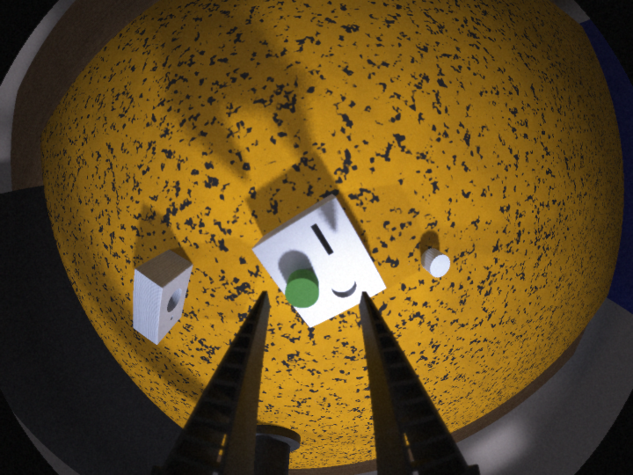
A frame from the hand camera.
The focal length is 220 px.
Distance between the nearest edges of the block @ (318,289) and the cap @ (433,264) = 43 mm
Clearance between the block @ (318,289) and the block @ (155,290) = 74 mm
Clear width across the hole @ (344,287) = 18 mm
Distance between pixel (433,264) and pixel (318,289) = 98 mm
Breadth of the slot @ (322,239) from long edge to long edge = 4 mm
